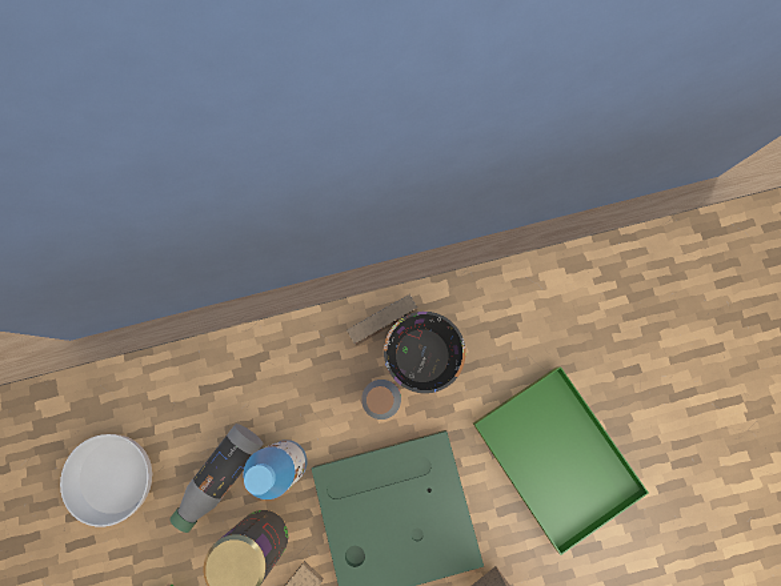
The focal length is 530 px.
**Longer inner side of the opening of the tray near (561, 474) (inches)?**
7.2

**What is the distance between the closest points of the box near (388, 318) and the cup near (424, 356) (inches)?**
0.5

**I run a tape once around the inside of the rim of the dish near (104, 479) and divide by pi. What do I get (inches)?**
4.2

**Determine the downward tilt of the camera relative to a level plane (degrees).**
80

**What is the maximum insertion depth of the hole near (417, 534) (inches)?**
0.2

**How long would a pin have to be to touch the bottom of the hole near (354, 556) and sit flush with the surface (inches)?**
0.5

